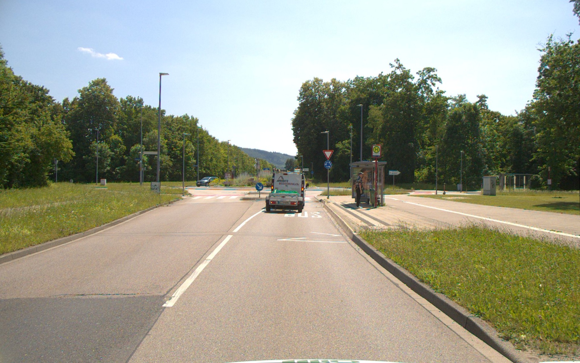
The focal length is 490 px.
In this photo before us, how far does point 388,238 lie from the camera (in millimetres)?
11518

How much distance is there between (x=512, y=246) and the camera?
32.7 feet

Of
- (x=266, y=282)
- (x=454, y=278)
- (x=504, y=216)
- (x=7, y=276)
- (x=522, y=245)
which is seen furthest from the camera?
(x=504, y=216)

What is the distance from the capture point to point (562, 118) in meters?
27.5

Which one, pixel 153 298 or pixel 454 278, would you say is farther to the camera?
pixel 454 278

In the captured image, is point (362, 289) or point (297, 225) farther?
point (297, 225)

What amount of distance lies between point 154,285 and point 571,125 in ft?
84.2

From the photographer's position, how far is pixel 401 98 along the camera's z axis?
3092 inches

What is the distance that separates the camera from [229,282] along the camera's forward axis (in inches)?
285

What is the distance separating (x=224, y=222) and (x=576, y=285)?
13.5 metres

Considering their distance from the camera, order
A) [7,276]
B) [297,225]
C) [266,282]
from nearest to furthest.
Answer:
[266,282] → [7,276] → [297,225]

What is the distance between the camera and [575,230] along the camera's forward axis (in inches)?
529

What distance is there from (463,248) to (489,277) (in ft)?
10.9

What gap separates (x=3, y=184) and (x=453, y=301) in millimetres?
33670

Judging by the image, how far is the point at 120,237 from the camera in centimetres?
1339

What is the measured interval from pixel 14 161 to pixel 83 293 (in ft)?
89.3

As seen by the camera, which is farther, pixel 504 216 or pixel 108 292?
pixel 504 216

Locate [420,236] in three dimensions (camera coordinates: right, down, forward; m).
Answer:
(3.04, 1.33, 11.83)

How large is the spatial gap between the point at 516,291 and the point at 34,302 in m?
5.85

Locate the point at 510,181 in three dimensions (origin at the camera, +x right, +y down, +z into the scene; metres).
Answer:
(32.05, 0.37, 72.63)

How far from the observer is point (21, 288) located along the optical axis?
6891 millimetres

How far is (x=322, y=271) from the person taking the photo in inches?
331

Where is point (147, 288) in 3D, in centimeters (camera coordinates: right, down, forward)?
(-209, 148, 689)
